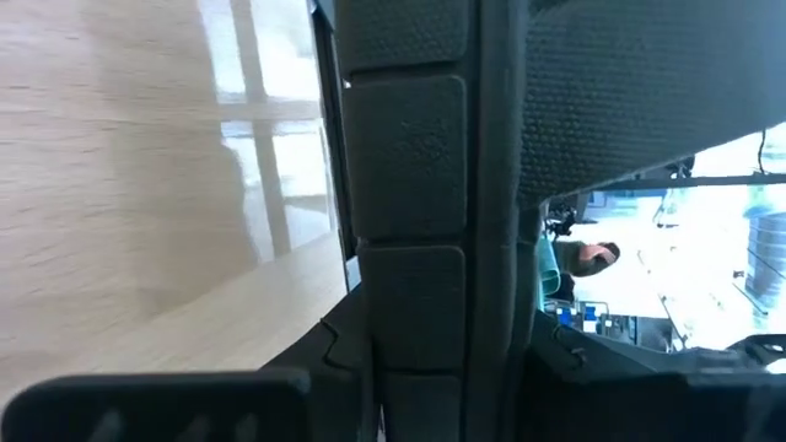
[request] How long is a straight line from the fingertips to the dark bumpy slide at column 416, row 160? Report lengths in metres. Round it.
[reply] 0.06 metres
